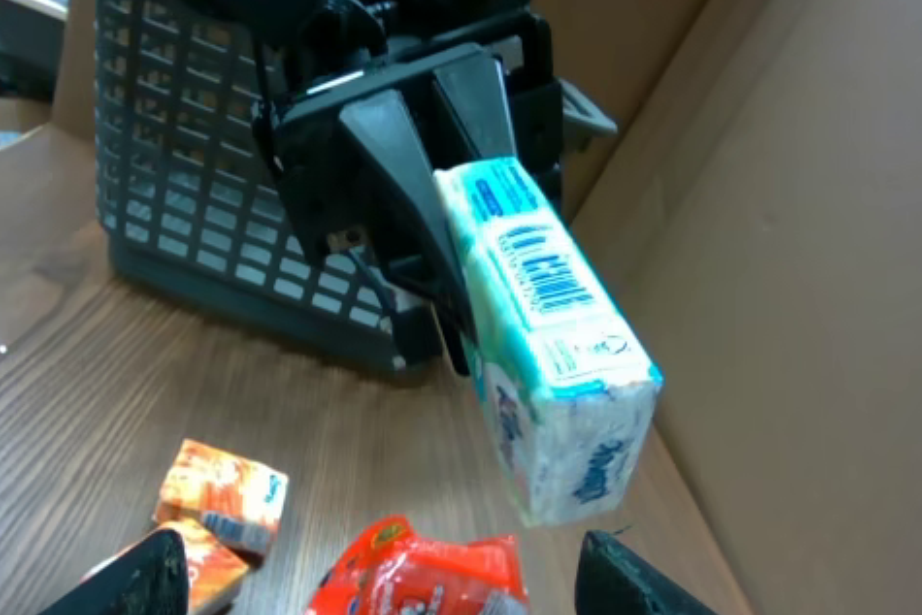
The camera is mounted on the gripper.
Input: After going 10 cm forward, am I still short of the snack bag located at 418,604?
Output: Yep.
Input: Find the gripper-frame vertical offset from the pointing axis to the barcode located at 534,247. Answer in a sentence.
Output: In the wrist camera image, the vertical offset of the barcode located at 534,247 from the gripper's pointing line is 3.3 cm up.
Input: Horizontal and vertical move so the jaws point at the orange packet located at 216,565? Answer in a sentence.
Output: Getting the TCP in line with the orange packet located at 216,565 takes 9.0 cm to the left and 18.1 cm down.
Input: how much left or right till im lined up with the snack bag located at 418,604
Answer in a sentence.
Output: The side offset from the fingertips to the snack bag located at 418,604 works out to 1.7 cm to the right.
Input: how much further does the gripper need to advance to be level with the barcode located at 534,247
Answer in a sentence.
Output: Moving straight along its axis, the tool tip reaches the level of the barcode located at 534,247 after 5.3 cm.
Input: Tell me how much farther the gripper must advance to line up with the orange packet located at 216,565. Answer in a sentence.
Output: The remaining forward travel before the fingers are even with the orange packet located at 216,565 is 17.9 cm.
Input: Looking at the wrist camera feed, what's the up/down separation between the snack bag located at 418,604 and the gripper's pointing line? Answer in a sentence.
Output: In the wrist view, the vertical jog that puts the tool tip in line with the snack bag located at 418,604 is 20.1 cm down.
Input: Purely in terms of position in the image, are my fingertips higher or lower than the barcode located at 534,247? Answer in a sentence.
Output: The fingertips are lower in the image.
